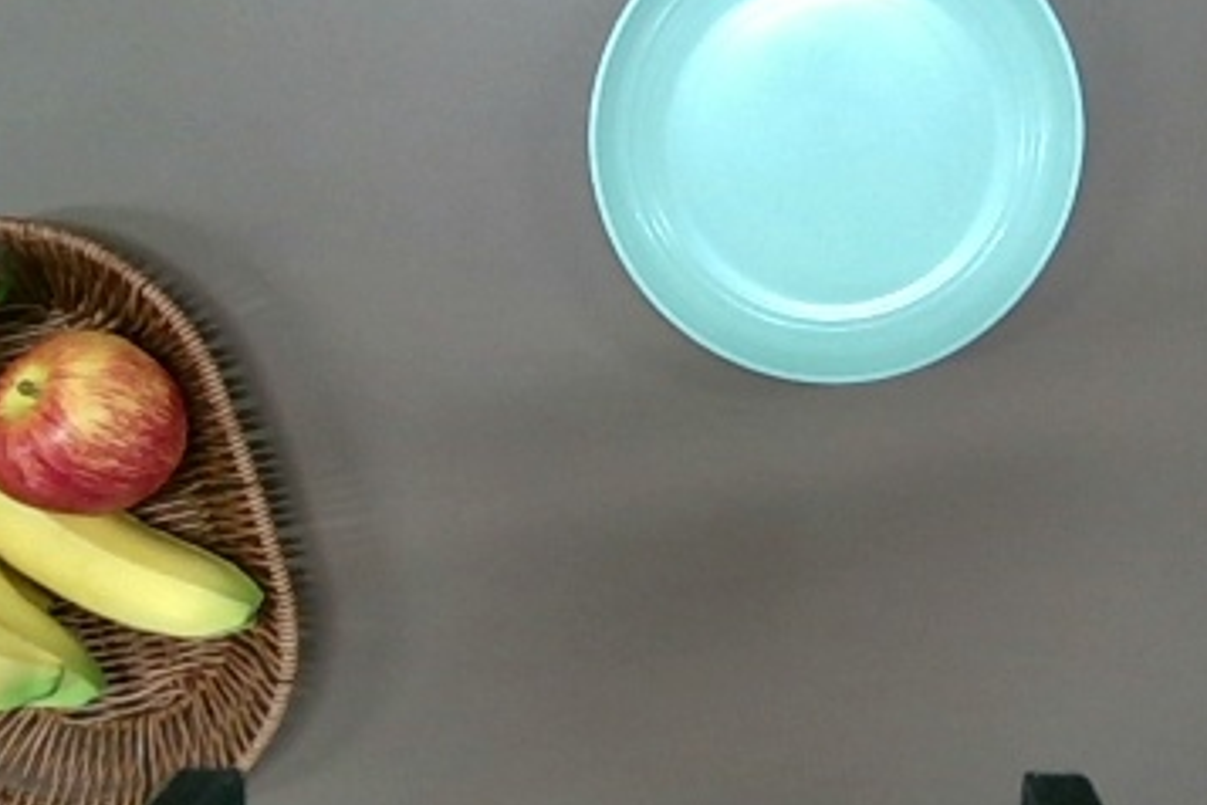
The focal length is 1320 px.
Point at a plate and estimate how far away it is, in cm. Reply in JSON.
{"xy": [833, 103], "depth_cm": 53.8}
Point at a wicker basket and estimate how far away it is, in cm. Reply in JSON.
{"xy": [180, 705], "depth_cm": 56.3}
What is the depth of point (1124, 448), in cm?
56.5
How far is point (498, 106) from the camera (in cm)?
54.5
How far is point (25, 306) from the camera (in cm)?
53.6
